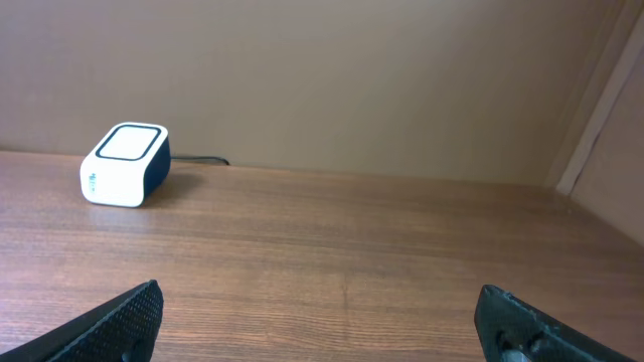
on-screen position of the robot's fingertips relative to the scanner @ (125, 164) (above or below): below
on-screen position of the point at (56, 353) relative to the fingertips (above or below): below
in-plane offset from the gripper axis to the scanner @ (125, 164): left: 271 mm and down: 96 mm
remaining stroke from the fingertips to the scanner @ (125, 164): 344 mm
